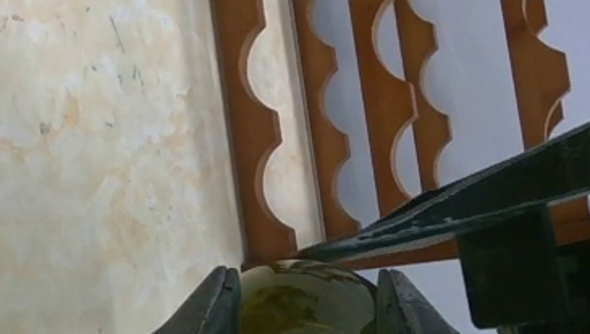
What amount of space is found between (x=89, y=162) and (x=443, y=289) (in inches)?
20.91

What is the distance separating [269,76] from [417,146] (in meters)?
0.170

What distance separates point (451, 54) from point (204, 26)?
0.358 m

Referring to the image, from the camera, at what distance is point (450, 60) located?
81.4 cm

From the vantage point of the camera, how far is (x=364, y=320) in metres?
0.130

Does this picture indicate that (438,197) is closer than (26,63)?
Yes

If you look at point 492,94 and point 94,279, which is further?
point 492,94

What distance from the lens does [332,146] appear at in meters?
0.762

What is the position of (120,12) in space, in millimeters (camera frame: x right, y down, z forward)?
(-110, -98, 448)

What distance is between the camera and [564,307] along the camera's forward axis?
24.4cm

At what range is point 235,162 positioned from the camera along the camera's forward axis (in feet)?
1.858

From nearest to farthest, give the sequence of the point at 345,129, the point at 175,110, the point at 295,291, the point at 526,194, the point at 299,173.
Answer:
the point at 295,291 → the point at 526,194 → the point at 175,110 → the point at 299,173 → the point at 345,129

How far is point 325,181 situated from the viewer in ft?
2.477

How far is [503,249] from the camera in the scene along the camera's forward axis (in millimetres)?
264

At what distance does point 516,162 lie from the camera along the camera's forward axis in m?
0.231

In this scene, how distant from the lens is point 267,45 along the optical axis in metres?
0.695

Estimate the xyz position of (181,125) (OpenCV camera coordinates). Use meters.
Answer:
(-0.080, -0.030, 0.500)

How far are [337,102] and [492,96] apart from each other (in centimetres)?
17.9

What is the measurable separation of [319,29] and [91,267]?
49.0 centimetres

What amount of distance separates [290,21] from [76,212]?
1.506 feet

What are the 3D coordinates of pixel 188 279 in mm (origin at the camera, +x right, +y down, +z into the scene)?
(-72, 77, 472)

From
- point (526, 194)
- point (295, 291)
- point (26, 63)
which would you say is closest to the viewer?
point (295, 291)

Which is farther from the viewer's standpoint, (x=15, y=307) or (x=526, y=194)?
(x=15, y=307)
